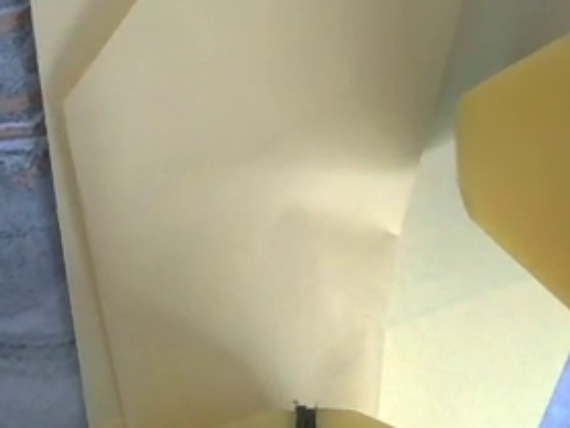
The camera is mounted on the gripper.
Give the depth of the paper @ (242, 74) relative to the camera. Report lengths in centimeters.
9.2 cm

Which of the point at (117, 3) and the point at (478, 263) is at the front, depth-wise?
the point at (117, 3)

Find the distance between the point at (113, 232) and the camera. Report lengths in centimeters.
8.6 cm

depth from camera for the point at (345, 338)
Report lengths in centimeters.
10.3 cm

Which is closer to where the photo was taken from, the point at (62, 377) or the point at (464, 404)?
the point at (62, 377)

